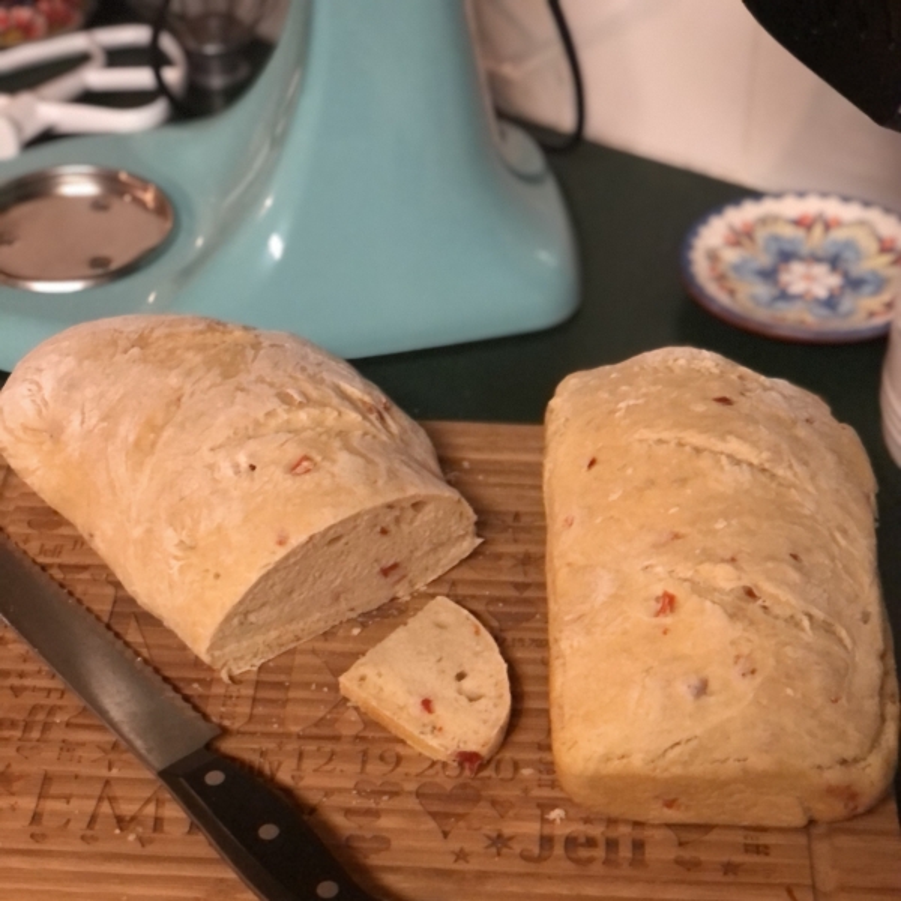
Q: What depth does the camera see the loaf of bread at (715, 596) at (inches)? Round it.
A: about 22in
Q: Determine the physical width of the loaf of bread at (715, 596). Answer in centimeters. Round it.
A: about 11cm
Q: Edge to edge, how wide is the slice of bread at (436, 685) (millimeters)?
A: about 54mm
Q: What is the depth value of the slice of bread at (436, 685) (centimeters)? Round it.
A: about 60cm
